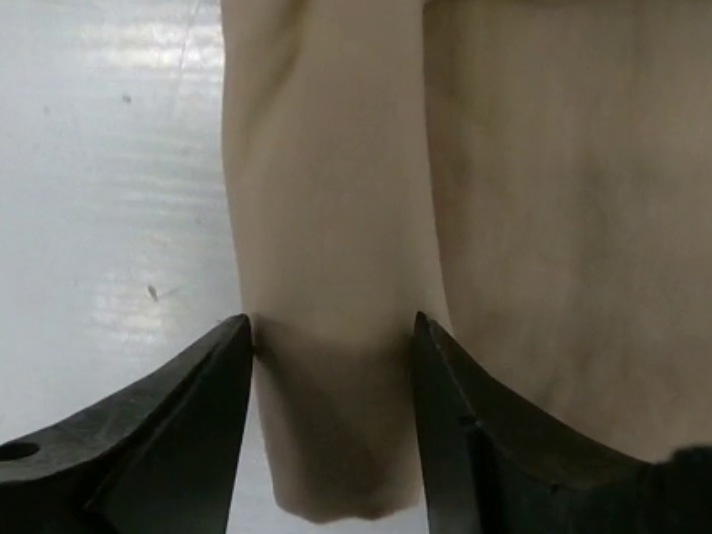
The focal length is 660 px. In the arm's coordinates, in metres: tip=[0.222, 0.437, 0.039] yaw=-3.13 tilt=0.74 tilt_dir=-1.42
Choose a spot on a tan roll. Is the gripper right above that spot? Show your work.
Tan roll: at (327, 191)
Going straight down, the gripper lands at: (330, 336)
Error right in the image ≈ 0.001 m
Error up in the image ≈ 0.033 m
Image right, in the arm's axes = (cos(yaw), sin(yaw)) = (cos(-3.13), sin(-3.13)) = (-1.000, -0.012)
Image up, in the arm's axes = (-sin(yaw), cos(yaw)) = (0.012, -1.000)
Move = error right · image right + error up · image up = 0.001 · (-1.000, -0.012) + 0.033 · (0.012, -1.000) = (-0.001, -0.033) m
New position = tip + move = (0.222, 0.437) + (-0.001, -0.033) = (0.221, 0.404) m
Length of the move = √((-0.001)² + (-0.033)²) = 0.033 m
Lined up (within 0.02 m)? 0.033 ≥ 0.02, so no
